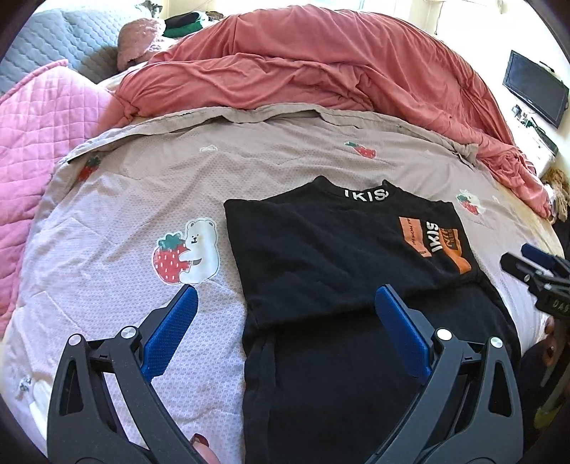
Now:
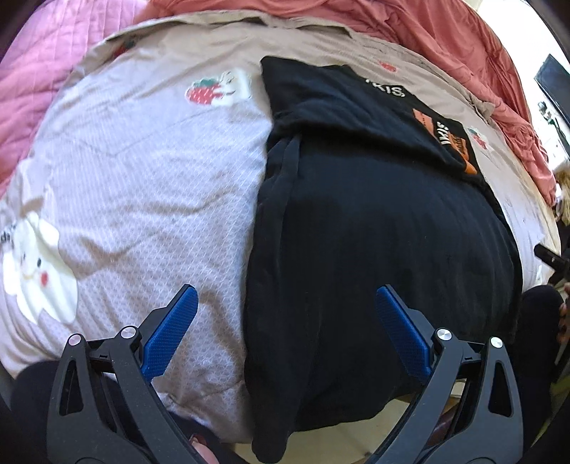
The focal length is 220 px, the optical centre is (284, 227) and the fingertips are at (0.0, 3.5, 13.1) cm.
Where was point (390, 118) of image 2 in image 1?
[373, 261]
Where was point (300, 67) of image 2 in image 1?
[268, 214]
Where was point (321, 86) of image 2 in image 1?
[293, 247]
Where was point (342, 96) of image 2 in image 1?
[318, 255]
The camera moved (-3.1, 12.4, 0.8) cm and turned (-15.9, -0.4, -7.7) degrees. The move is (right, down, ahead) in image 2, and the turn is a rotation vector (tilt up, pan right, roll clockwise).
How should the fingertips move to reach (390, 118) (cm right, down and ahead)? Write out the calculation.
Match in image 1: (373, 261)
Lens distortion: too large to triangulate
Estimated depth ≈ 22.7 cm
Right of the camera ≈ 13.2 cm
Down from the camera ≈ -13.7 cm
From the fingertips = (right, down, depth) - fingertips = (13.2, -13.7, 22.7) - (0.0, 3.5, 13.1) = (13.2, -17.2, 9.6) cm
If I closed now, would that point be between the fingertips? no
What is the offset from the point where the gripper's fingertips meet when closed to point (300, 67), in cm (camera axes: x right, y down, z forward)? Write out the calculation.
Match in image 1: (268, 214)
Lens distortion: too large to triangulate
Estimated depth ≈ 23.0 cm
Right of the camera ≈ 2.1 cm
Down from the camera ≈ -20.9 cm
From the fingertips = (right, down, depth) - fingertips = (2.1, -20.9, 23.0) - (0.0, 3.5, 13.1) = (2.1, -24.4, 9.9) cm
If I closed now, would that point be between the fingertips? no
